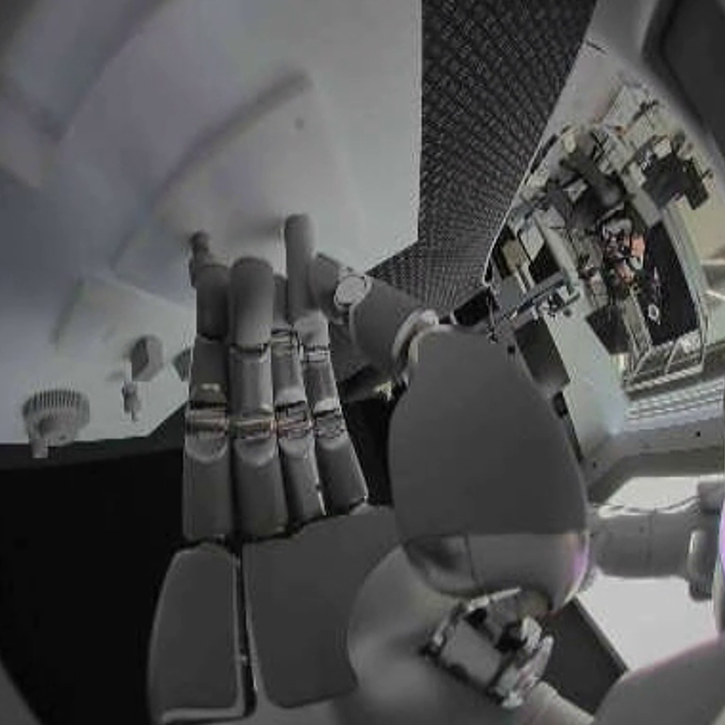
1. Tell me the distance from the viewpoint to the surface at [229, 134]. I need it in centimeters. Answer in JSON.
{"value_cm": 7.4}
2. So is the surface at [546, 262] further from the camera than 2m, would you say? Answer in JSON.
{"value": false}
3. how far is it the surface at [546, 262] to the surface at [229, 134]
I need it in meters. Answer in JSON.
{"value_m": 1.503}
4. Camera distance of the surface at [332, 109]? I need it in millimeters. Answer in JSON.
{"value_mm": 87}
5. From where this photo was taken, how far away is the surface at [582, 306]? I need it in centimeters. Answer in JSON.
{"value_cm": 231.0}
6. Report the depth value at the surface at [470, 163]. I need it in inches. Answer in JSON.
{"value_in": 6.3}
